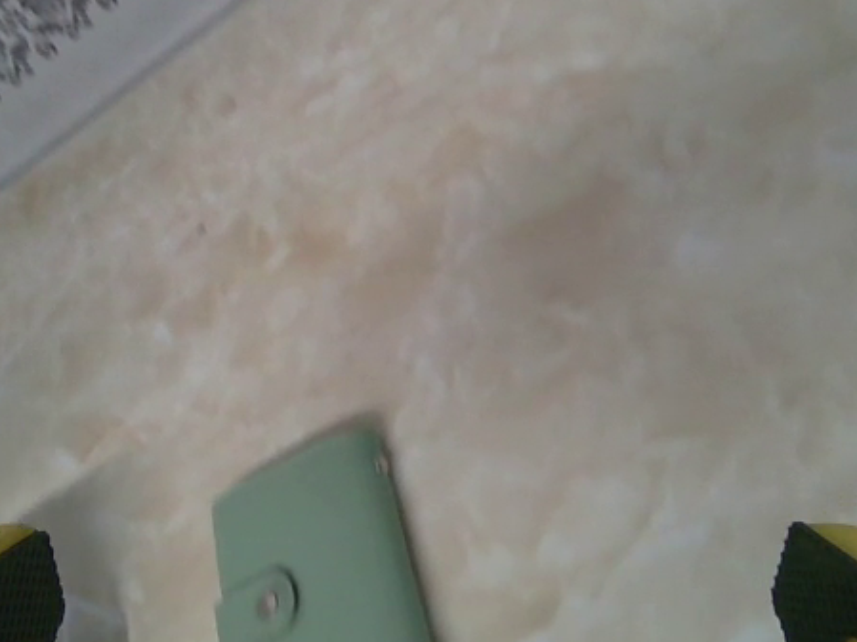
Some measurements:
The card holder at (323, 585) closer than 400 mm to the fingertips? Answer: Yes.
